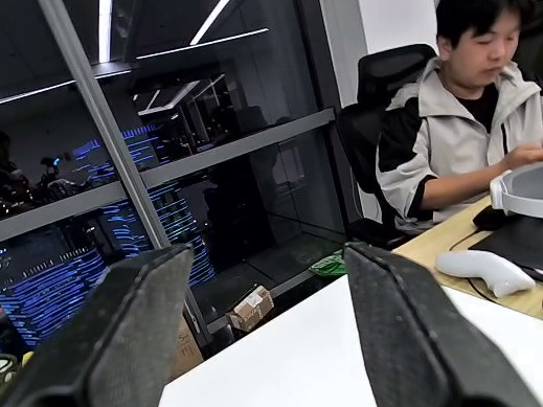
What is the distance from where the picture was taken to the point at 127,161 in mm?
1253

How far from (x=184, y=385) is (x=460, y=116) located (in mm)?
933

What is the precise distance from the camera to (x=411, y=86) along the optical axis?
3.202 feet

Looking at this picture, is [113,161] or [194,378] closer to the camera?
[194,378]

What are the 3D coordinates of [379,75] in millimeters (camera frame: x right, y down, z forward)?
(363, -426, 1123)

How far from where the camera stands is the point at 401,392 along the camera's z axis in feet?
0.204

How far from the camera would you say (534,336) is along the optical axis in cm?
34.1

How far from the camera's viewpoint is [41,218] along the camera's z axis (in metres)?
1.137

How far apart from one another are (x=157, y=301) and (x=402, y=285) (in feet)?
0.181

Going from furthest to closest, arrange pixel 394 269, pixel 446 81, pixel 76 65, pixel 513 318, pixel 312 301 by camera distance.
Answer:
pixel 76 65 → pixel 446 81 → pixel 312 301 → pixel 513 318 → pixel 394 269

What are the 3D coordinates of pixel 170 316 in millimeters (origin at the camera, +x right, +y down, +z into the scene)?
(-27, 30, 81)

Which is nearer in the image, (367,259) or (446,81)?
(367,259)

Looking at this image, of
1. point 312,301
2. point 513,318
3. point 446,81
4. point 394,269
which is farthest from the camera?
point 446,81

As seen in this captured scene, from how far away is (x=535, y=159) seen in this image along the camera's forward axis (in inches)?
27.44

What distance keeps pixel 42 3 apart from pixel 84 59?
189 millimetres

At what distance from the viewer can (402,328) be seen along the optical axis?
0.203 feet

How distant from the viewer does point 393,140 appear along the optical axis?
0.970 metres

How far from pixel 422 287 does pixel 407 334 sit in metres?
0.011

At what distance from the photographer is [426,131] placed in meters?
0.924

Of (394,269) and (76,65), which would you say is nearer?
(394,269)

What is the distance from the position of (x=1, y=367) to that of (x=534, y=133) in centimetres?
188.0

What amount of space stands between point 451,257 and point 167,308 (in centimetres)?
51.3

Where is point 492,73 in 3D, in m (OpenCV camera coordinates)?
(0.570, -0.333, 0.865)
